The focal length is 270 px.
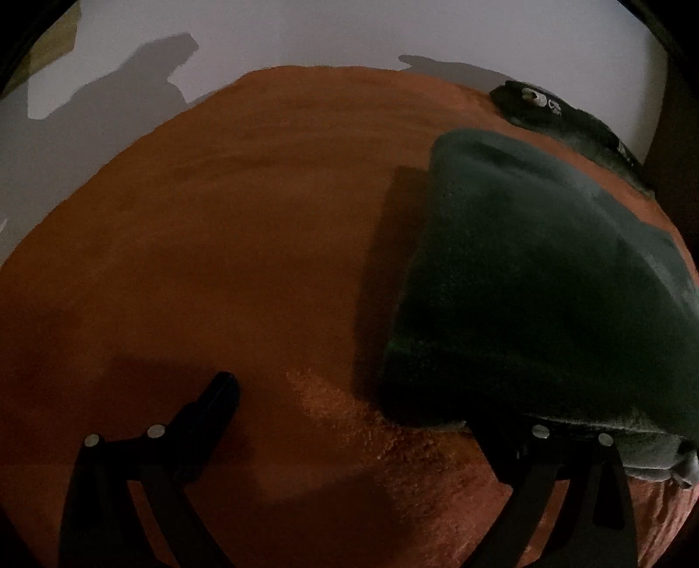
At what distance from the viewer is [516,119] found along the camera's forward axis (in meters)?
0.44

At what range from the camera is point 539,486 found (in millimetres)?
42

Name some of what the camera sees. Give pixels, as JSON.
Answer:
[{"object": "pale wall", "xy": [349, 34]}, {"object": "orange blanket", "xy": [245, 244]}]
